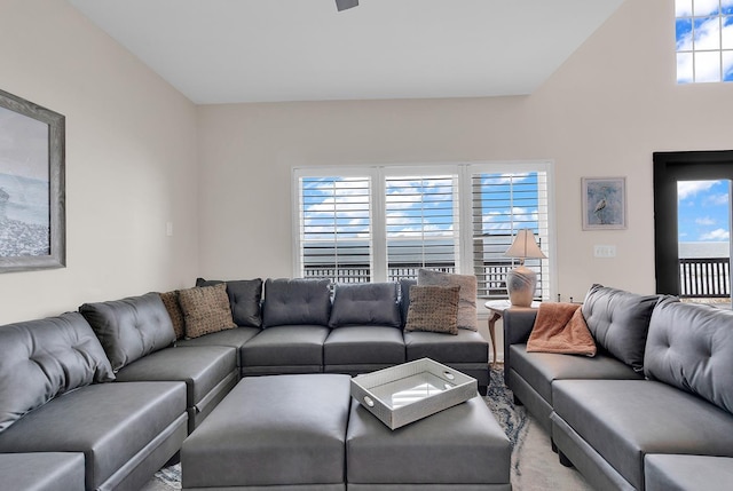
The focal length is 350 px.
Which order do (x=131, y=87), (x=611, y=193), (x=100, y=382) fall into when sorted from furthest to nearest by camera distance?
(x=611, y=193), (x=131, y=87), (x=100, y=382)

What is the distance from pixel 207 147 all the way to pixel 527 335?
3.68 metres

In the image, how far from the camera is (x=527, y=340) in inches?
104

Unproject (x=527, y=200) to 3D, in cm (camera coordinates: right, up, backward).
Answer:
(170, 47, -371)

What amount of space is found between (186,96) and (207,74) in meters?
0.64

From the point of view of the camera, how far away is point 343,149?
12.5 feet

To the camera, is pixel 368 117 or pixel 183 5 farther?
pixel 368 117

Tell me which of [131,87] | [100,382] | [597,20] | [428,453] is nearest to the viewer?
[428,453]

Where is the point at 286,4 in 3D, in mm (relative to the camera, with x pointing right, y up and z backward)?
(-505, 1533, -2227)

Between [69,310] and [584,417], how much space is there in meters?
3.00

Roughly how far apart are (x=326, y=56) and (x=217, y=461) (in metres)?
2.85

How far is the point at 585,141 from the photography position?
144 inches

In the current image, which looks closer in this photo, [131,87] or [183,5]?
[183,5]

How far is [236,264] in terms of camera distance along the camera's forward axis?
3871 mm

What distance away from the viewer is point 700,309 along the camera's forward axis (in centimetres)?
176

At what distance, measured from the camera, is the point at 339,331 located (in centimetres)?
306

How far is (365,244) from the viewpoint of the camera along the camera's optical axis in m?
3.82

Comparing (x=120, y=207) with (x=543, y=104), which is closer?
(x=120, y=207)

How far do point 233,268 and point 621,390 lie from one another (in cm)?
350

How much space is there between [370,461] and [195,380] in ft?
4.00

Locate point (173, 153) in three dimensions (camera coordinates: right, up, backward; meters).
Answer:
(-1.90, 0.90, -3.46)

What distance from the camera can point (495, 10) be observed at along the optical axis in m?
2.32

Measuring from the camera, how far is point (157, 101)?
319cm
